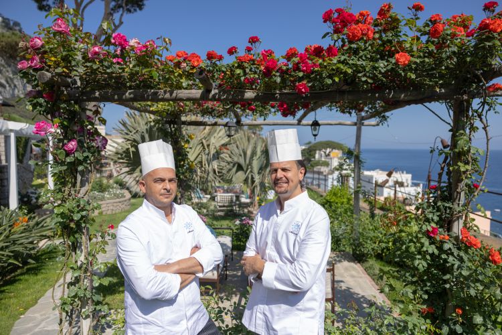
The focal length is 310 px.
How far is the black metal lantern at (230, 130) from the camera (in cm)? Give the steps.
Endpoints: (230, 120), (230, 137)
Actual span ≈ 29.8 cm
Span in pixels = 137 - 120 = 17 px
Depth = focal length × actual span / span in pixels = 310 × 29.8 / 17 = 543.4 cm
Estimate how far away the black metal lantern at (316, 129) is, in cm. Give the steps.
Endpoints: (318, 121), (314, 139)
Actual span ≈ 33.1 cm
Span in pixels = √((318 - 314)² + (139 - 121)²) = 18 px
Depth = focal length × actual span / span in pixels = 310 × 33.1 / 18 = 570.1 cm
